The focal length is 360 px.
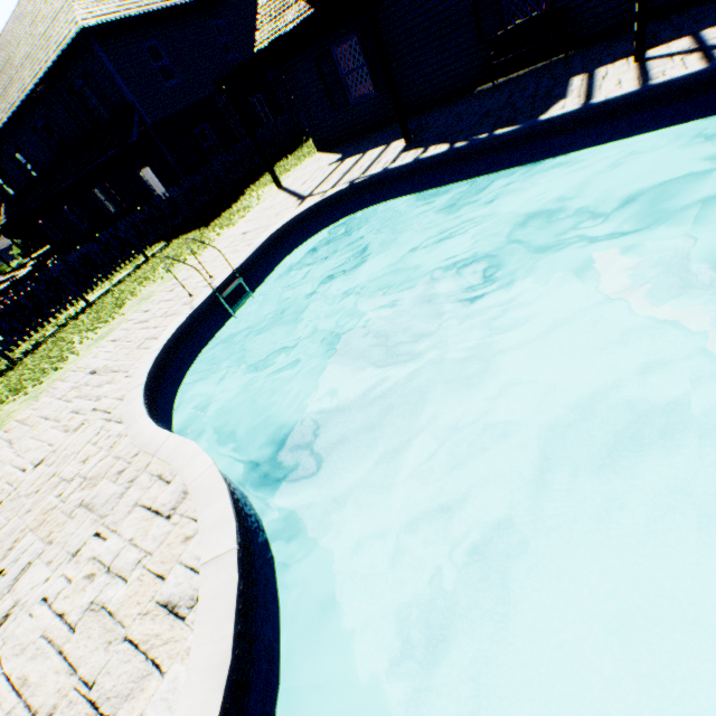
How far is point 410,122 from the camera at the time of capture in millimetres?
11109

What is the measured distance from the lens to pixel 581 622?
3.56 meters

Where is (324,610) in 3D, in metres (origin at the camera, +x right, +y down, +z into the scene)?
(-0.34, 2.63, 3.73)

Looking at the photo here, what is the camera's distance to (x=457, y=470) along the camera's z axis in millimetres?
5207

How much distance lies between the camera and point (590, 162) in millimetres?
6699

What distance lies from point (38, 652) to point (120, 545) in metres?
0.84

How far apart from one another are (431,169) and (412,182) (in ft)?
1.77

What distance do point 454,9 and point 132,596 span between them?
13.8 m

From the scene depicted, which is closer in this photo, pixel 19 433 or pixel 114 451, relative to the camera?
pixel 114 451

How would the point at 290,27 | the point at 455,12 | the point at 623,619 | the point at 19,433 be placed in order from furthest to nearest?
the point at 290,27
the point at 455,12
the point at 19,433
the point at 623,619

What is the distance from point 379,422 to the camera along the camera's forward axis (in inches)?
253

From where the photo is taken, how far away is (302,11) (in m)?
10.9

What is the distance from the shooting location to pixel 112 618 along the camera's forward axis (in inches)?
110

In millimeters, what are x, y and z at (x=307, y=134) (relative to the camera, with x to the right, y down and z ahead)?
(-2502, -10969, 17594)

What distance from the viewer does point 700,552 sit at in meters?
3.57

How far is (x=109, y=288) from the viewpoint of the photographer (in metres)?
12.2

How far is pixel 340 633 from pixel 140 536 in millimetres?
2272

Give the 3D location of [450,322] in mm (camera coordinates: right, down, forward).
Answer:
(1953, -746, 7574)

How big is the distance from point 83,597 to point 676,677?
16.9 ft

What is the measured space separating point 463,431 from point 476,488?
37.3 inches

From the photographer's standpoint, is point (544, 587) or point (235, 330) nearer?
point (544, 587)

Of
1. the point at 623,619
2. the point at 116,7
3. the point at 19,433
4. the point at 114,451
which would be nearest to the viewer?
the point at 623,619

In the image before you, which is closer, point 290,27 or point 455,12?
point 455,12
